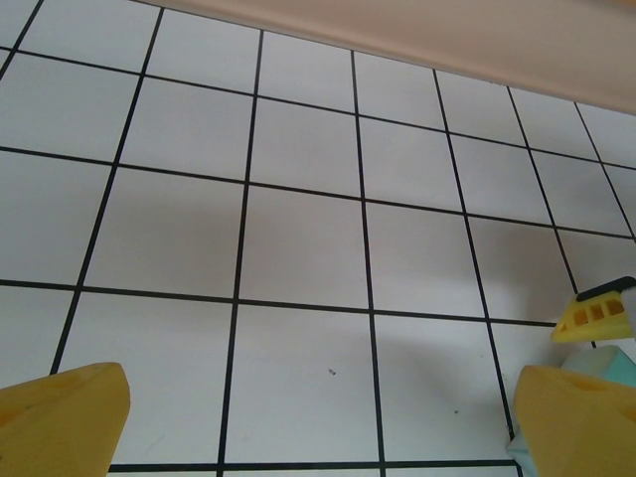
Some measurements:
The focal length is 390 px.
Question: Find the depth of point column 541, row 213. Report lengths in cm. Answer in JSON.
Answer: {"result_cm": 38.8}

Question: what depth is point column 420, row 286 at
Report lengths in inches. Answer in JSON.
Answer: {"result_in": 12.4}

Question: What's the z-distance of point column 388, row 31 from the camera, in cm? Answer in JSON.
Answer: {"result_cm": 45.0}

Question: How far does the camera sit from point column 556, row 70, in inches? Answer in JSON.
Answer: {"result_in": 19.4}

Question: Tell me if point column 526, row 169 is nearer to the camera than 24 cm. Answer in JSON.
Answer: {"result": false}

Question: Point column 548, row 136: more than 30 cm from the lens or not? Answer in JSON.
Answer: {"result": true}

